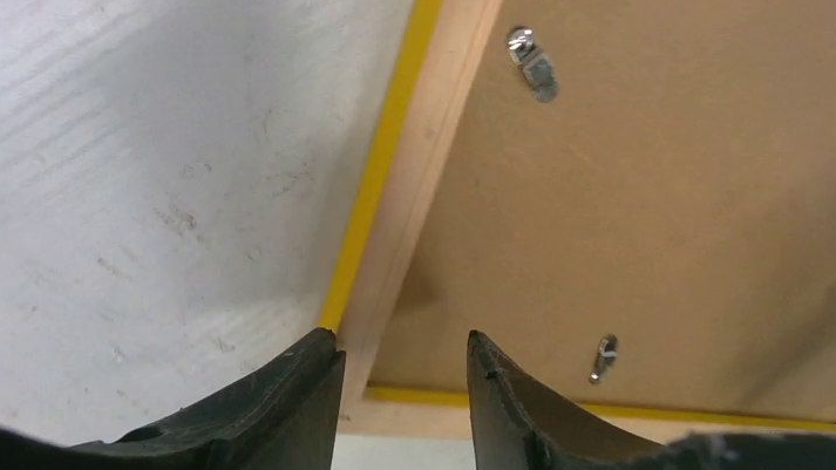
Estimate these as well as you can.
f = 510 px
Input: Is the small metal clip located at (529, 56) found on the right side of the jaws from the camera's view?
Options: Yes | No
Output: Yes
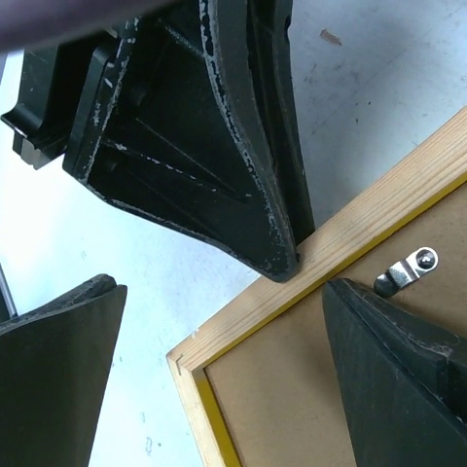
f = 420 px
Input: Is the small metal clip found on the right side of the jaws from the camera's view?
Options: Yes | No
Output: Yes
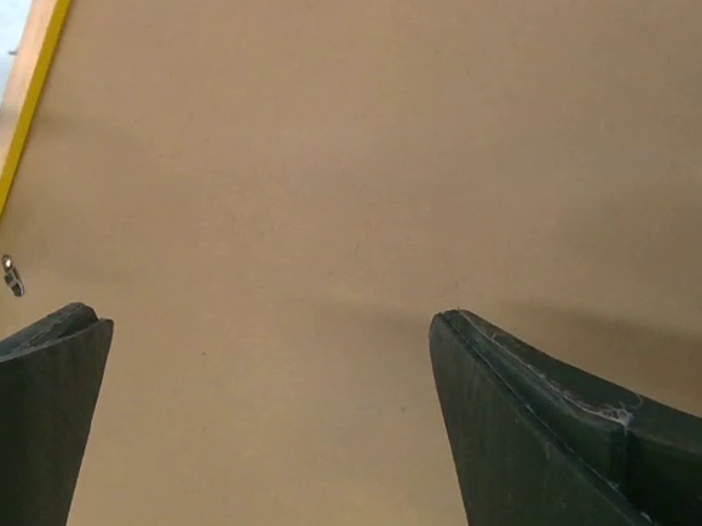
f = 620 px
Input: Is the small metal clip located at (16, 284) found on the right side of the jaws from the camera's view?
Options: Yes | No
Output: No
